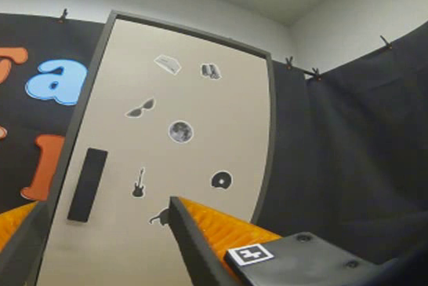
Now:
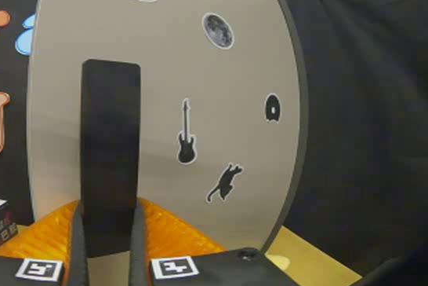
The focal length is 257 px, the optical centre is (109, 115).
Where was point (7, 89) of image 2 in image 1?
[6, 125]
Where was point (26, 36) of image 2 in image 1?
[38, 81]
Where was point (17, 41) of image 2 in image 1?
[29, 82]
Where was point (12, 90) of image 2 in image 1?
[11, 128]
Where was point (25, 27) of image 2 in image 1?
[40, 70]
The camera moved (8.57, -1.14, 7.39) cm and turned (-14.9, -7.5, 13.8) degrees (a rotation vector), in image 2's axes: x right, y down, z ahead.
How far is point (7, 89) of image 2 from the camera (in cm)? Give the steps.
In image 1: (6, 125)
Lens distortion: too large to triangulate
Depth ≈ 82.7 cm
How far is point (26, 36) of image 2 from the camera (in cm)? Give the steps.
In image 1: (38, 81)
Lens distortion: too large to triangulate
Depth ≈ 84.6 cm
